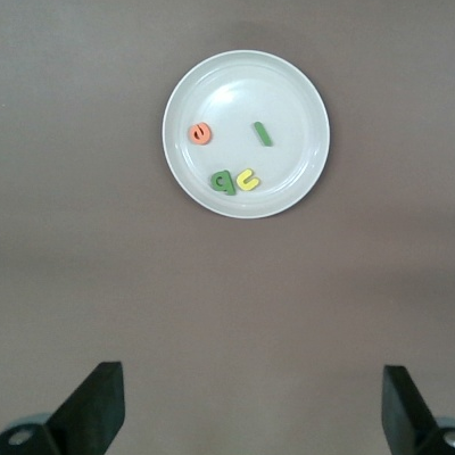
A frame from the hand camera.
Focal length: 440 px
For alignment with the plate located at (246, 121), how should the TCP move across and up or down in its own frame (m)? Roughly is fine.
0.03 meters to the left, 0.13 meters up
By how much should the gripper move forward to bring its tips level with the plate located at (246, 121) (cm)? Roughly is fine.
39 centimeters
